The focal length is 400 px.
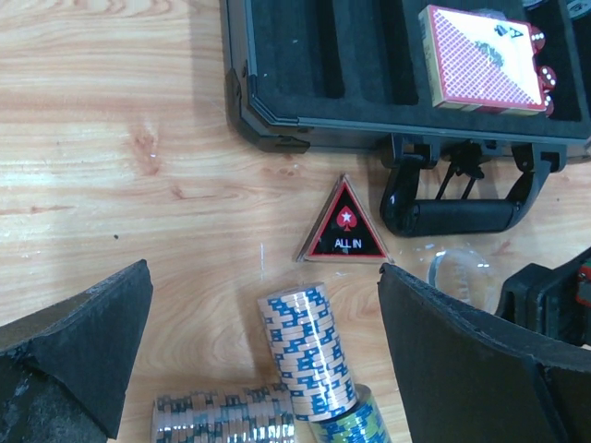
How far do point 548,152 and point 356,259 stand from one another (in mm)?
168

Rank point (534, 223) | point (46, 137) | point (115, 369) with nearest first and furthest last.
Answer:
point (115, 369) → point (46, 137) → point (534, 223)

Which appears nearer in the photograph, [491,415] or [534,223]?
[491,415]

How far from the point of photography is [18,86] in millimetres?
208

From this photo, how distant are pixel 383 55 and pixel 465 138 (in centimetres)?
7.7

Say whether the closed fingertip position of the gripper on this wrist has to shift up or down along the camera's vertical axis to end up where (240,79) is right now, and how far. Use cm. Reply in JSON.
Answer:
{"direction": "up", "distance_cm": 9.8}

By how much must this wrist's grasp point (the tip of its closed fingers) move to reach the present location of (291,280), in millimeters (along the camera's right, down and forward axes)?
(9, 18, 105)

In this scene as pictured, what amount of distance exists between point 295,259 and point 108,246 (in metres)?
0.11

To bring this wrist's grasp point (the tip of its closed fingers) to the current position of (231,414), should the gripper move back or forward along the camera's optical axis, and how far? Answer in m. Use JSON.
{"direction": "forward", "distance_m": 0.041}

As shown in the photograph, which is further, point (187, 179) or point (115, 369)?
point (187, 179)

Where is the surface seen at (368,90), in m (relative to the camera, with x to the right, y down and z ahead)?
(0.047, -0.085, 0.264)

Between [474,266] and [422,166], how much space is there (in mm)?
108

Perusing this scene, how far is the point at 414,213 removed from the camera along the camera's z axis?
27.1cm

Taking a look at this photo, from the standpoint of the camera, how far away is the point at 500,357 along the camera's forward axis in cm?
7.6

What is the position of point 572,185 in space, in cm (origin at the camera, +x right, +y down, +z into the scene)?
(25.4, -3.3, 38.3)

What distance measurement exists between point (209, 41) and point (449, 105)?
0.16 m

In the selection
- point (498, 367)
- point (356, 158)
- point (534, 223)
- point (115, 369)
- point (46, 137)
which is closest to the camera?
point (498, 367)

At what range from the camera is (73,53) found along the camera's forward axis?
0.733ft

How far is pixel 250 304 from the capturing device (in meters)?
0.24

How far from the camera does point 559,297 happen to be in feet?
0.59

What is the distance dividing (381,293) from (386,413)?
0.15 m

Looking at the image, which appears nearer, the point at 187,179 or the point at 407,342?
the point at 407,342

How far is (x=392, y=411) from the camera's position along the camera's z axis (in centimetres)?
26.6

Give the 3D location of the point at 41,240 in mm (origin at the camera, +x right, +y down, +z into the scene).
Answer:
(-134, 10, 200)

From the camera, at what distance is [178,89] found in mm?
246

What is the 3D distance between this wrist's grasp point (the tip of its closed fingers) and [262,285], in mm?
99

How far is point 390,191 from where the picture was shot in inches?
10.20
